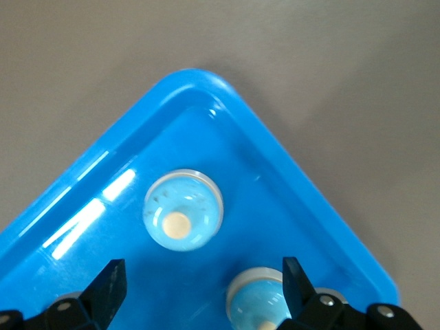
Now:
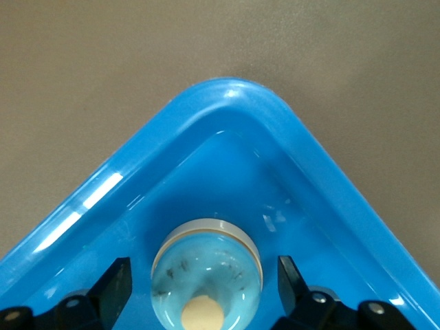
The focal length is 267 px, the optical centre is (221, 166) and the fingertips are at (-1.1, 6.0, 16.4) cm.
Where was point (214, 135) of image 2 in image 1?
[187, 109]
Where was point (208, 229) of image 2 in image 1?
[184, 175]
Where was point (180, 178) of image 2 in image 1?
[163, 141]
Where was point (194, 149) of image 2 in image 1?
[173, 120]
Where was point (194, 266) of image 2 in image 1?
[173, 195]
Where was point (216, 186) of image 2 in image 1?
[190, 146]
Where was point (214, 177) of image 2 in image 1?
[188, 140]
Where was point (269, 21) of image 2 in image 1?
[226, 29]
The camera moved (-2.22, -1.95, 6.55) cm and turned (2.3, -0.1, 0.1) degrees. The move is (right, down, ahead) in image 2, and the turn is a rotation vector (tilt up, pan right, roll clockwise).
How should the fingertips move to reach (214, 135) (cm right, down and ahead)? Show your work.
Same point in image 1: (187, 109)
Lens distortion: small
Without the rotation = (187, 109) rotated by (-2.3, 0.1, -0.1) degrees = (188, 120)
Parallax in x = 188 - 214 = -26 px
Pixels from centre = 188 - 221 = -33 px
Depth = (focal length · move right - pixels from centre · move ahead) / parallax = (267 · (-2.22) - (-33) · 6.55) / (-26) = (-592.74 - (-216.15)) / (-26) = -376.59 / (-26) = 14.5 cm
Right of the camera = (x - centre x) · depth / focal length = (214 - 221) · 14.5 / 267 = -0.4 cm
Down from the camera = (y - centre y) · depth / focal length = (135 - 166) · 14.5 / 267 = -1.7 cm
From the fingertips = (right, down, depth) - fingertips = (-0.4, -1.7, 14.5) - (-1.1, 6.0, 16.4) = (0.7, -7.7, -1.9) cm
Between the fingers? no
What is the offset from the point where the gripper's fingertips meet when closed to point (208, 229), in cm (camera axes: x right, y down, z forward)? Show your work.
Same point in image 1: (184, 175)
Lens distortion: small
Without the rotation = (184, 175) rotated by (-2.3, 0.1, -0.1) degrees = (184, 186)
Parallax in y = 186 - 229 = -43 px
Pixels from centre = 186 - 166 = 20 px
Depth = (focal length · move down - pixels from centre · move ahead) / parallax = (267 · (-1.95) - 20 · 6.55) / (-43) = (-520.65 - 131) / (-43) = -651.65 / (-43) = 15.2 cm
Right of the camera = (x - centre x) · depth / focal length = (208 - 221) · 15.2 / 267 = -0.7 cm
Down from the camera = (y - centre y) · depth / focal length = (229 - 166) · 15.2 / 267 = 3.6 cm
From the fingertips = (right, down, depth) - fingertips = (-0.7, 3.6, 15.2) - (-1.1, 6.0, 16.4) = (0.4, -2.4, -1.2) cm
Between the fingers? no
